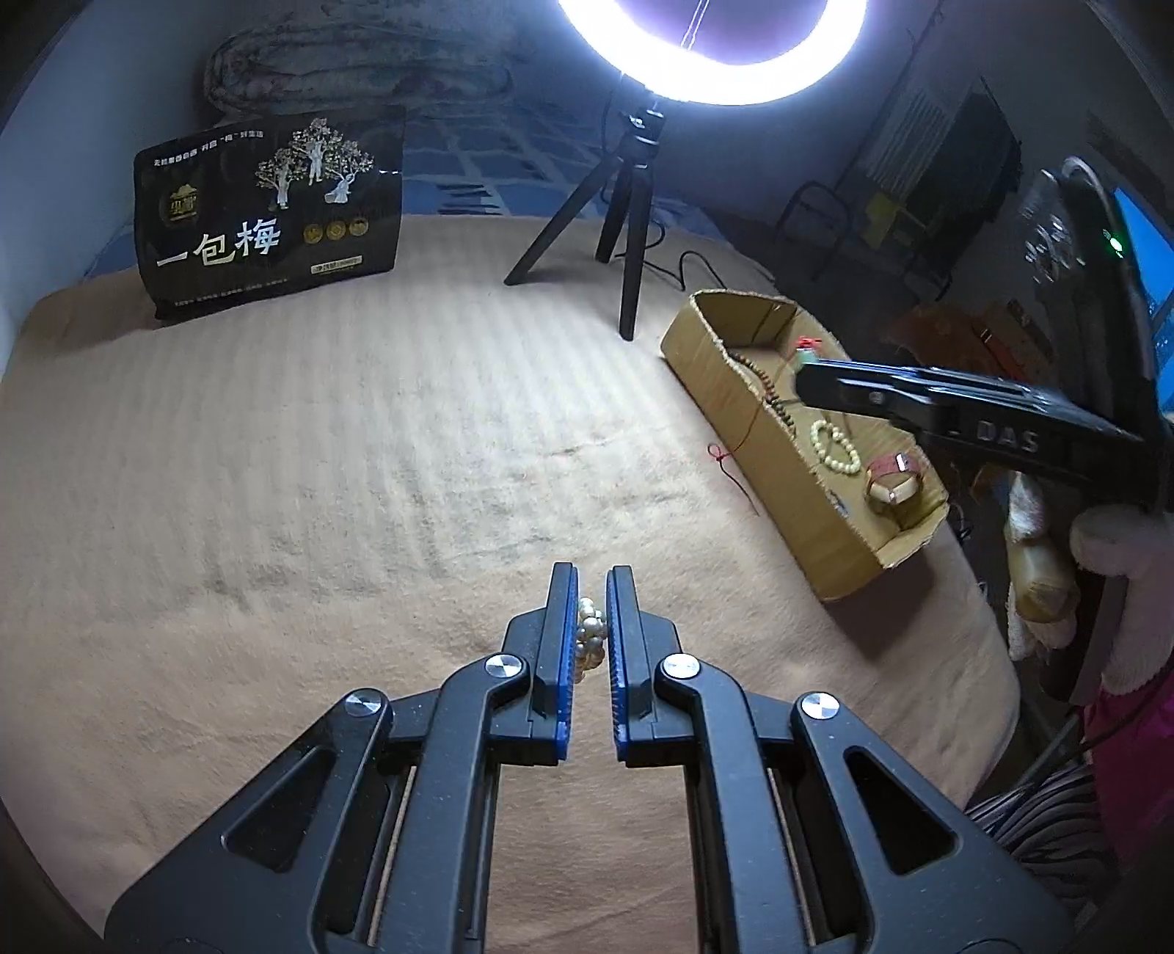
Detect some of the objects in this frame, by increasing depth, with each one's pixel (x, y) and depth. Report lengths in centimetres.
cardboard box: [825, 519], 26.0 cm
red strap watch: [894, 479], 33.5 cm

